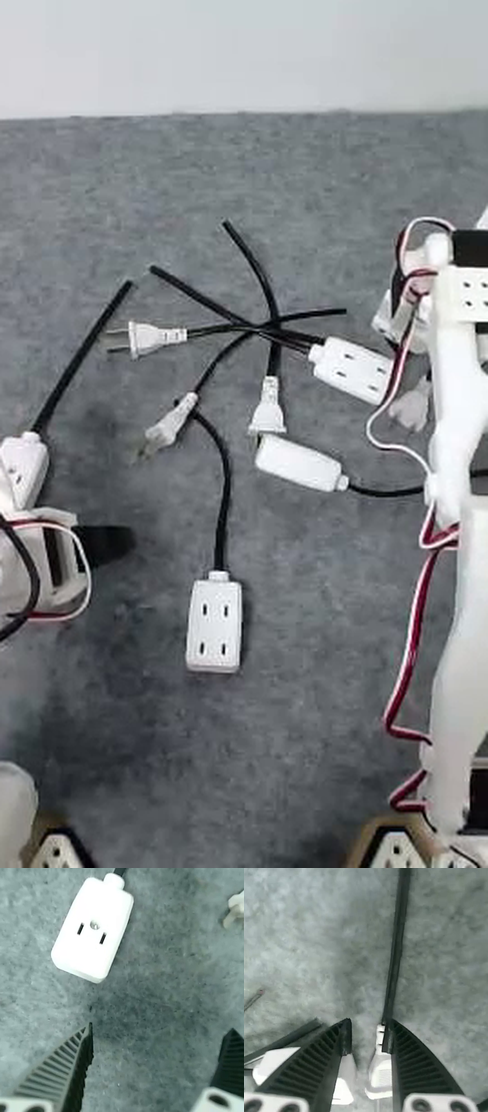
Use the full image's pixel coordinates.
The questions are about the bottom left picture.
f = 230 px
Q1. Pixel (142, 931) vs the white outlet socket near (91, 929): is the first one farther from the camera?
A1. yes

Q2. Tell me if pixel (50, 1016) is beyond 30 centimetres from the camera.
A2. no

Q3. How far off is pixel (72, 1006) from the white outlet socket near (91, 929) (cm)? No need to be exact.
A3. Roughly 5 centimetres in a straight line.

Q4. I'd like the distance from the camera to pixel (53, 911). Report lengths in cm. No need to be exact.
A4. Looks like 13 centimetres.

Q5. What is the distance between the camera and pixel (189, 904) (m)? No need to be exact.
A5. It's 0.14 metres away.

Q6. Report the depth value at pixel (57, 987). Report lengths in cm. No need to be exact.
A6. 13 centimetres.

